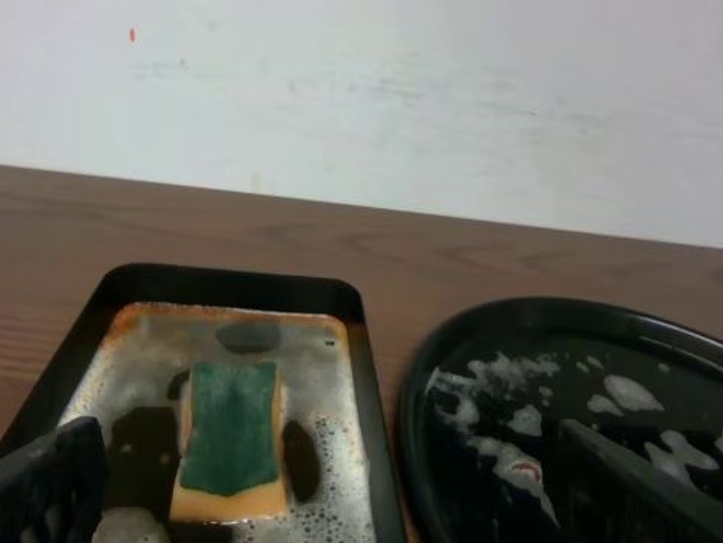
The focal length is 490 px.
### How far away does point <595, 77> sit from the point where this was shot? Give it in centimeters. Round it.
approx. 57 centimeters

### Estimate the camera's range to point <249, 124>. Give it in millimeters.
approx. 562 millimeters

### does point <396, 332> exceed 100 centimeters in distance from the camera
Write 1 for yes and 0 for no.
0

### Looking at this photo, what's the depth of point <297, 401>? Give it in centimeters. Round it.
approx. 31 centimeters

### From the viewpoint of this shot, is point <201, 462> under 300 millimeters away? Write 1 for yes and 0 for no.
1

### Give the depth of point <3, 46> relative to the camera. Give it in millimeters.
approx. 501 millimeters

